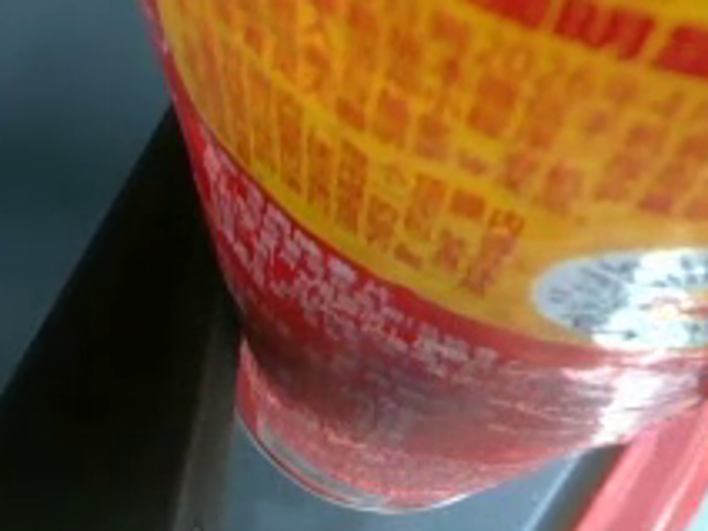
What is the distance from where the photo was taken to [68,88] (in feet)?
1.29

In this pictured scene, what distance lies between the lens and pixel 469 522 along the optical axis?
312mm

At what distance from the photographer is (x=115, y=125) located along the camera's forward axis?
38.5 cm

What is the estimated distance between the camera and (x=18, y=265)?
35.2 centimetres

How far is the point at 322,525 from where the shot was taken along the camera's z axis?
0.31 m

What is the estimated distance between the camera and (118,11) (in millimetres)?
418

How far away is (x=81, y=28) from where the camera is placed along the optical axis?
0.41 meters
